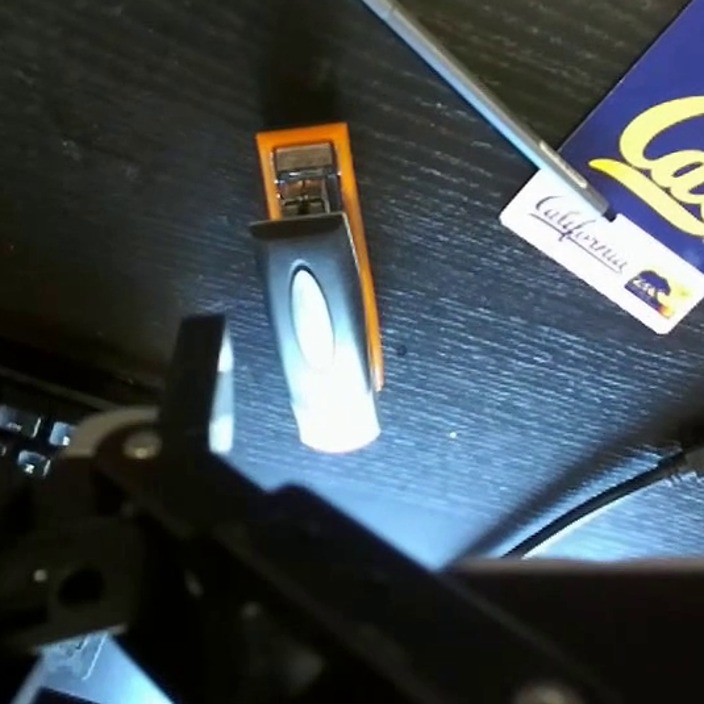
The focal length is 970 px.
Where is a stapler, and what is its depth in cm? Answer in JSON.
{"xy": [313, 255], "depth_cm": 30.7}
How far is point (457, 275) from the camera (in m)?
0.40
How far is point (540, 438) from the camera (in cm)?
44.4
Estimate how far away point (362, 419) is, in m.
0.36
